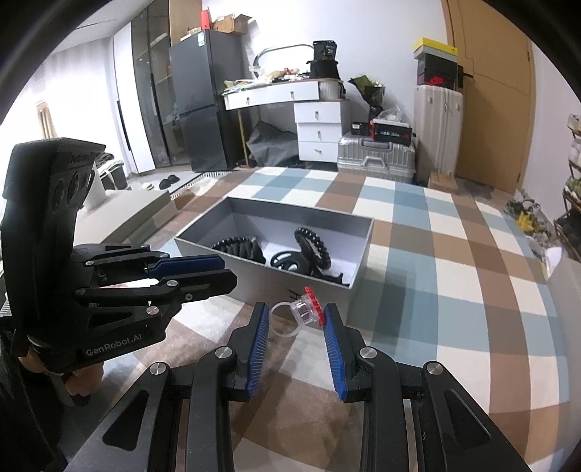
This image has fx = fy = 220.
From this vantage point, how far off is the dark fridge at <203, 101>? about 1477 mm
From this vantage point, how far off is pixel <347, 199>? about 375 mm
From this vantage point, how far off is pixel <287, 158>? about 1677 mm
